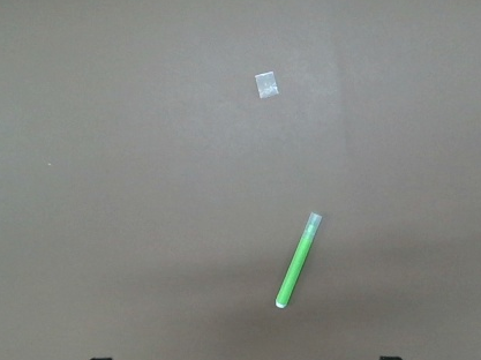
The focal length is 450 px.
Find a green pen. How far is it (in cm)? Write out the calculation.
Position in the image: (307, 239)
Opposite edges: (279, 307), (317, 214)
Size in the image = sqrt((317 - 279)^2 + (307 - 214)^2) = 100 px
Actual size: about 13.1 cm
Distance from the camera = focal length * actual size / size in the image = 450 * 13.1 / 100 = 59.0 cm
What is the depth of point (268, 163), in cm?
57.6
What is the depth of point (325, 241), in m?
0.583
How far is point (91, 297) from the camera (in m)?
0.599
